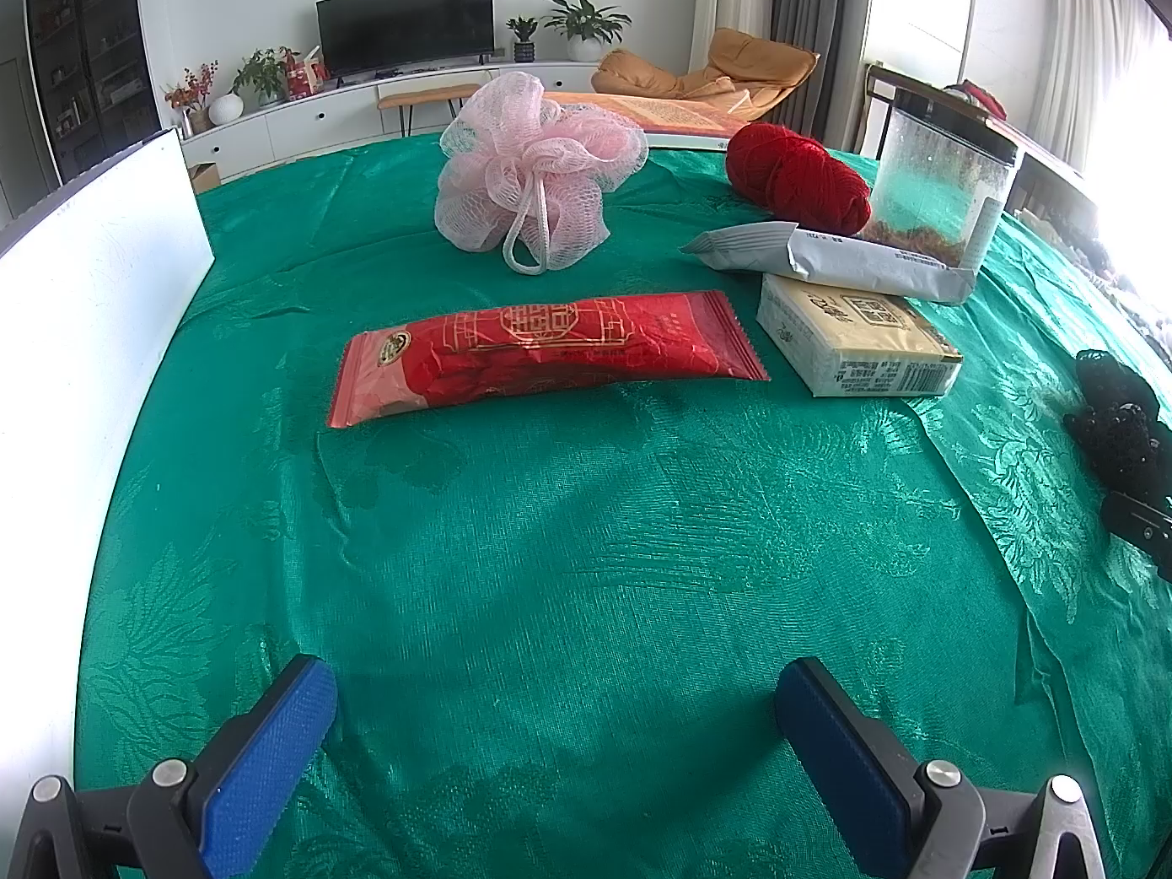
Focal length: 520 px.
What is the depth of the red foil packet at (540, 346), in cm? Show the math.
Real span ≈ 2.6 cm
Edge pixels: (536, 304), (546, 391)
Apparent span = √((546 − 536)² + (391 − 304)²) = 88 px
Depth = focal length × real span / apparent span = 520 × 2.6 / 88 = 15.4 cm
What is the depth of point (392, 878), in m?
0.082
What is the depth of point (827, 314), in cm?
15.6
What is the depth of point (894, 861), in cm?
5.0
